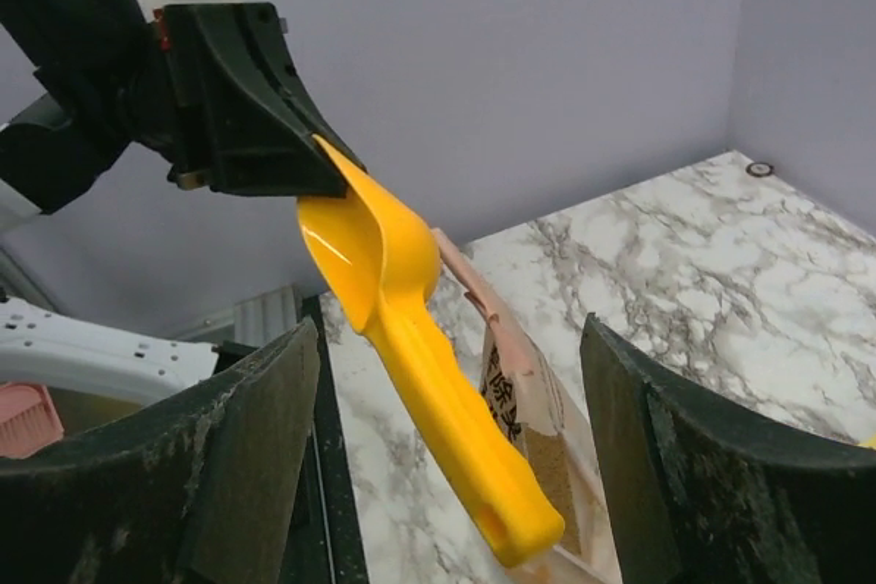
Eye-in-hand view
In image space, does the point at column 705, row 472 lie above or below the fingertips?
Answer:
Below.
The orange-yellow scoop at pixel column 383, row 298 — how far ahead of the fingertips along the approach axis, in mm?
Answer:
60 mm.
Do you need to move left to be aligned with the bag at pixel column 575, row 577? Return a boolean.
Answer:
False
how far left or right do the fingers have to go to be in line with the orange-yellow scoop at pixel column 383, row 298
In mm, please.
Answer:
30 mm to the left.
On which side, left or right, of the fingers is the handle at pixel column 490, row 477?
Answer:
Right.
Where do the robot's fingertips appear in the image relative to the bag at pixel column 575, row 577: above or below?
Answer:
Above.
